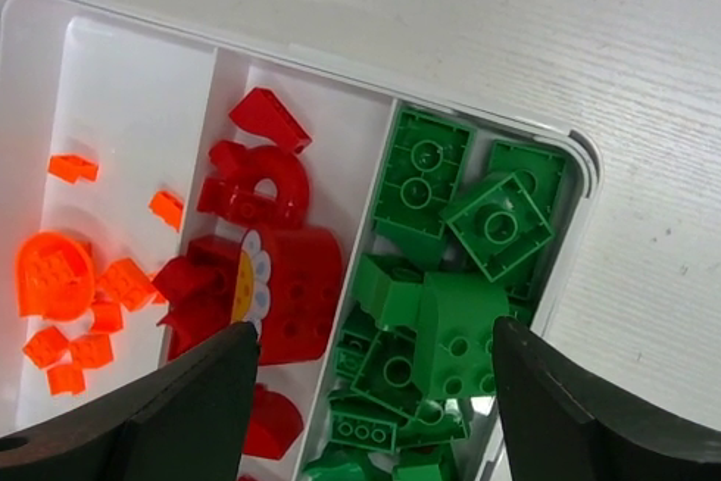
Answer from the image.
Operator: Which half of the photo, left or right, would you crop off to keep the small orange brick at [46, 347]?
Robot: right
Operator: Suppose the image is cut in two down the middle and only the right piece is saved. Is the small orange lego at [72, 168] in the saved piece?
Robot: no
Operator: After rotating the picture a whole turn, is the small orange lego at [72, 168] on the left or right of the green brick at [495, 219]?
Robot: left
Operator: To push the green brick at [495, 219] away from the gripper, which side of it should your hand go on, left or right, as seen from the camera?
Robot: left
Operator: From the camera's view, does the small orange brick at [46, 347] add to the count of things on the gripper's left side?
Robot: yes
